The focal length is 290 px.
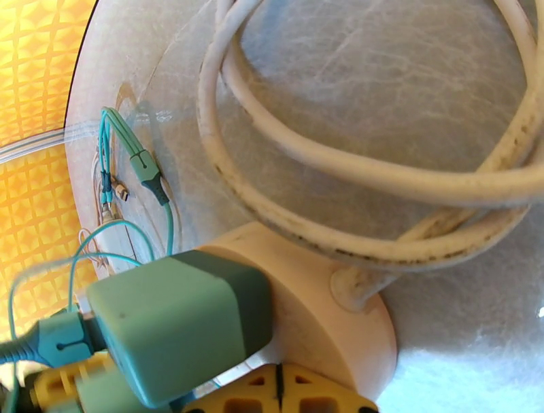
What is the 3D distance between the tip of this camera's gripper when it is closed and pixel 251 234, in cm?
4.7

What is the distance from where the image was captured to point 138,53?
0.16 meters

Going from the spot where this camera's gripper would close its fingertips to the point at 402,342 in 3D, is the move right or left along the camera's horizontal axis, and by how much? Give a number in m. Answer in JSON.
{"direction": "right", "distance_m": 0.041}

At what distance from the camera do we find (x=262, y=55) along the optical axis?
9.3 centimetres

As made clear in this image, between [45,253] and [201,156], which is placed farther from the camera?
[45,253]

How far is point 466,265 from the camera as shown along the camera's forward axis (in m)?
0.07

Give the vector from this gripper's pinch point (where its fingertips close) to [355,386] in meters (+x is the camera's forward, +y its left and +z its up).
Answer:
(-0.018, -0.020, 0.000)

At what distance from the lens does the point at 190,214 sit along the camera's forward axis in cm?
15.8

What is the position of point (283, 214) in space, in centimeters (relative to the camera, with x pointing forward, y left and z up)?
(7.5, -0.1, 0.2)

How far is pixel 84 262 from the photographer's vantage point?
612 millimetres

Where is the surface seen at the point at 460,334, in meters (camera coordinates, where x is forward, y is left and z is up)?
(0.073, -0.058, -0.036)

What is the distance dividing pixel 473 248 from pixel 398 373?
6.8 cm

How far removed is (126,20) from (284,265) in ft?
0.79

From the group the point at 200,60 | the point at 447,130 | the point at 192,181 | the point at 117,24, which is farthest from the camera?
the point at 117,24

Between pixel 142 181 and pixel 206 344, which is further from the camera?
pixel 142 181

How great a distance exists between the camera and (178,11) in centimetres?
11.6

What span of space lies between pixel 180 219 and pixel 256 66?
106 mm

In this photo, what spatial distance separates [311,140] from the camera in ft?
0.30

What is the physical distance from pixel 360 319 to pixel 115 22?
301 mm

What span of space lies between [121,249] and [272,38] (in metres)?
0.29

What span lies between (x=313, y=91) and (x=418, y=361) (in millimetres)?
101

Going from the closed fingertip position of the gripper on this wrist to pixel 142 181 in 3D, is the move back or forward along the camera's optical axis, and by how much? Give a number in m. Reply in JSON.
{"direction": "forward", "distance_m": 0.073}

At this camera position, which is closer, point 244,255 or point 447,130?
point 447,130

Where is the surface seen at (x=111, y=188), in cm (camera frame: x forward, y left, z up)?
(24.7, 17.0, 3.4)

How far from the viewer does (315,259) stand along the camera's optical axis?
3.32 inches

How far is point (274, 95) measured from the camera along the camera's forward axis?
95 millimetres

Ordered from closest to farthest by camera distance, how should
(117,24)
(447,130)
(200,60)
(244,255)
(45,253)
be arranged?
1. (447,130)
2. (244,255)
3. (200,60)
4. (117,24)
5. (45,253)
